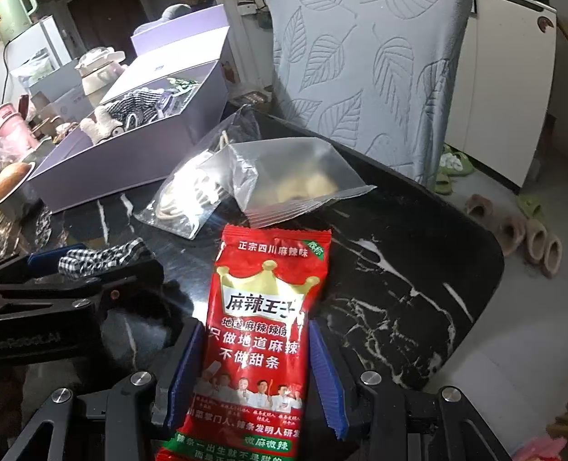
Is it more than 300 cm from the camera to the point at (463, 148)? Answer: No.
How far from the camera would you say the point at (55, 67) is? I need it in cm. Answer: 56 cm.
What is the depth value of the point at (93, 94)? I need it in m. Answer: 0.44 m.
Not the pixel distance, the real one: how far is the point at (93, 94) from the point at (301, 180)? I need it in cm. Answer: 56 cm.
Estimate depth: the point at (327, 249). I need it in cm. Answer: 15 cm.
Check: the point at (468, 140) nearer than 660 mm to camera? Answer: No.
